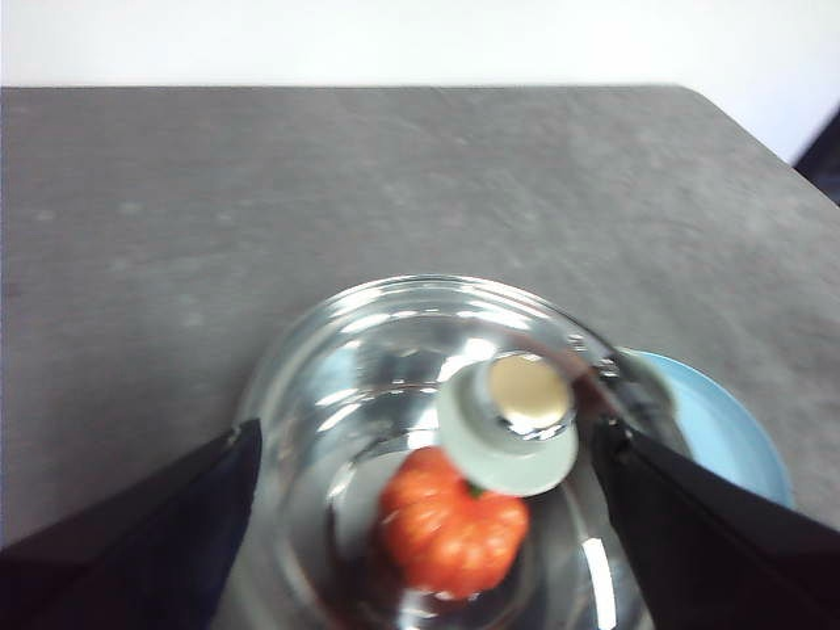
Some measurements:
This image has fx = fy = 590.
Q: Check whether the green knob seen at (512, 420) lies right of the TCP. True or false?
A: True
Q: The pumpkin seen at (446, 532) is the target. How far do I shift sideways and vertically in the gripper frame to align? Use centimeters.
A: 1 centimeter right; 13 centimeters down
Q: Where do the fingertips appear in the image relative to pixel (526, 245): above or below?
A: Below
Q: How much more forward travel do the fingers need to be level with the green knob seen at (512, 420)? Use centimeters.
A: ~10 centimeters
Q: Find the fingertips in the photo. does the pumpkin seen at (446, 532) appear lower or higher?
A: Lower
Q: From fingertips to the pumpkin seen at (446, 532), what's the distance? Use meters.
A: ~0.18 meters
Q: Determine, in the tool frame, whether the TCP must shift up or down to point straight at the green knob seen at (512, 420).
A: Down
